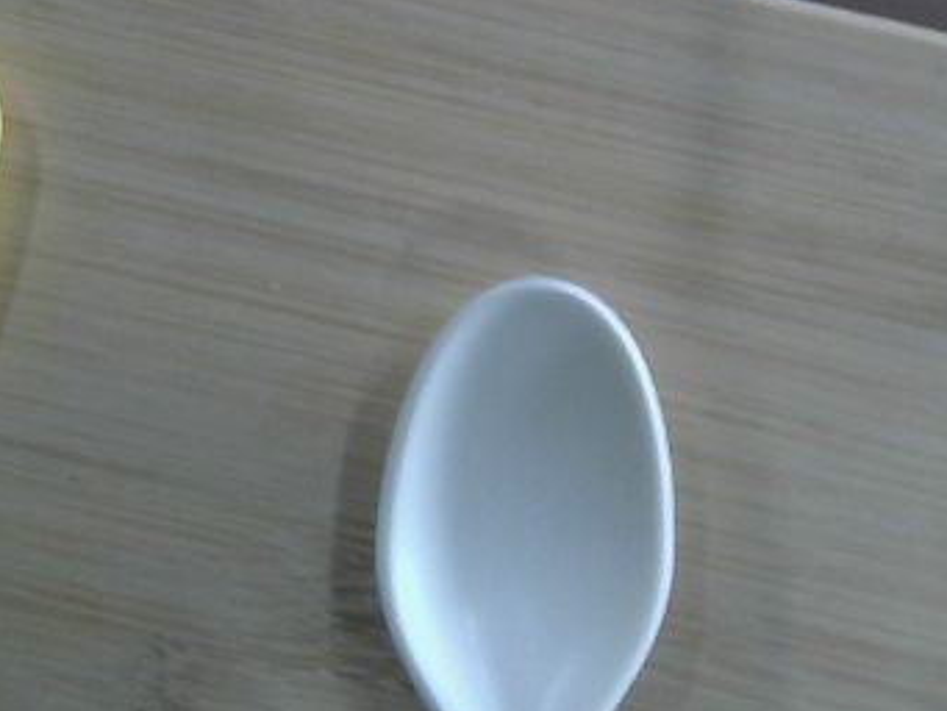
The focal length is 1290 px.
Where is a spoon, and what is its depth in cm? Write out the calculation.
Pixel: (526, 540)
Edges: (379, 567), (670, 567)
Span in the image = 670 - 379 = 291 px
True span ≈ 3.4 cm
Depth = focal length * true span / span in the image = 1290 * 3.4 / 291 = 15.1 cm
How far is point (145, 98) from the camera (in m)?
0.159
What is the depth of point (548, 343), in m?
0.155
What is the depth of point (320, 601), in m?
0.157
